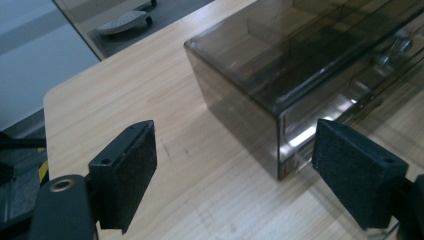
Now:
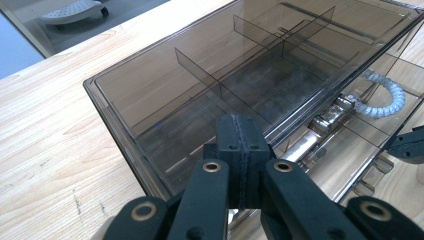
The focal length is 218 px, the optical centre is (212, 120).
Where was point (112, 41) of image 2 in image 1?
[176, 32]
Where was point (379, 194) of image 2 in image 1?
out of view
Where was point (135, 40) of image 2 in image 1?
[196, 30]
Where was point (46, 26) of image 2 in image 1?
[100, 36]
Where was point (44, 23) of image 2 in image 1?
[99, 34]
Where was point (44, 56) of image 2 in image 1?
[101, 60]
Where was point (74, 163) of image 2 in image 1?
[159, 121]
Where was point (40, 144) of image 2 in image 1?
[130, 109]
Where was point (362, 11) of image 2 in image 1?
out of view
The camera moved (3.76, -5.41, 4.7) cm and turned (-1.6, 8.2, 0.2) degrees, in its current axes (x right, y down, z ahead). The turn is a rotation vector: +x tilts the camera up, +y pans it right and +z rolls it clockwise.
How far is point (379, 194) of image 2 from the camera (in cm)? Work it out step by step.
In image 1: out of view, so can't triangulate
Estimated depth: about 18.8 cm
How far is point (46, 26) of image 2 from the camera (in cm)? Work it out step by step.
In image 1: (100, 36)
Lens distortion: small
With the camera's turn undone = (100, 36) rotated by (1.6, -8.2, -0.2) degrees = (55, 21)
Shift in x = 55 - 46 = 9 px, too small to triangulate
Estimated depth: about 161.6 cm
